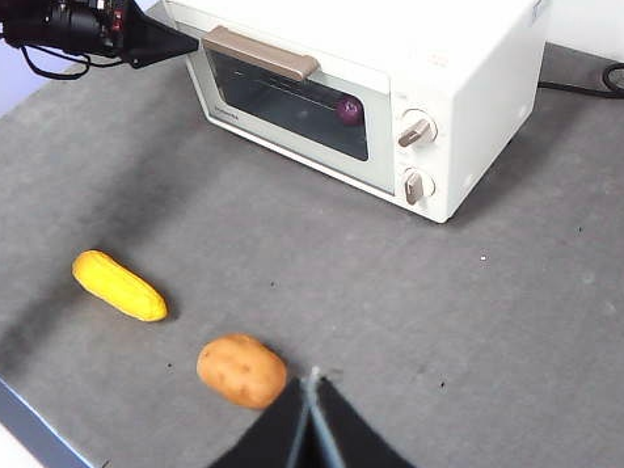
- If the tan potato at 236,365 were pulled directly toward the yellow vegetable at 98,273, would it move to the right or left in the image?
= left
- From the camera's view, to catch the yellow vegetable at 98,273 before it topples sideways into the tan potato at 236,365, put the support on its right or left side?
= right
